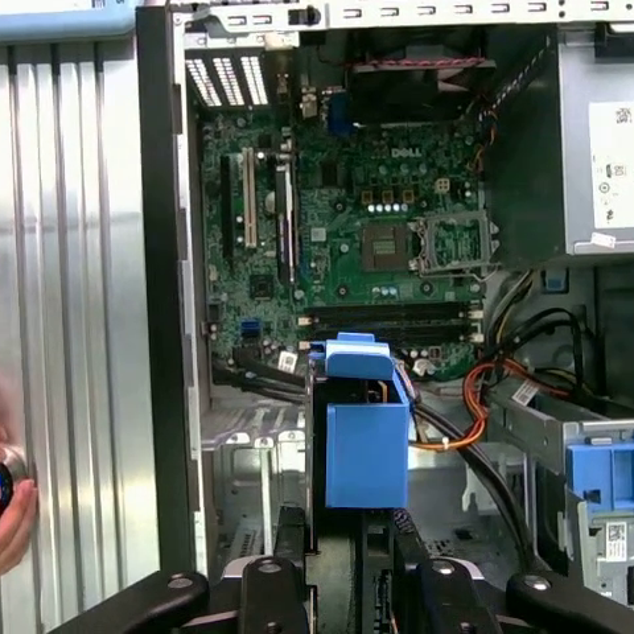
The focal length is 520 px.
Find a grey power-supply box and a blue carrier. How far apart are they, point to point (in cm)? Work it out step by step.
Grey power-supply box: at (612, 145), depth ≈ 32.4 cm
Blue carrier: at (366, 423), depth ≈ 12.7 cm
Gap in the image plane ≈ 22.0 cm
Depth gap = 32.4 − 12.7 = 19.7 cm
Distance = √(gap in the image plane² + depth gap²) = √(22.0² + 19.7²) = 29.5 cm
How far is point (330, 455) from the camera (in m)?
0.13
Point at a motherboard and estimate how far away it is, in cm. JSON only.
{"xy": [383, 239], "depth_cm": 46.3}
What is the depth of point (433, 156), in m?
0.46
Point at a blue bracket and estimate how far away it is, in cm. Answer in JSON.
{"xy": [632, 477], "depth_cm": 32.1}
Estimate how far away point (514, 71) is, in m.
0.38
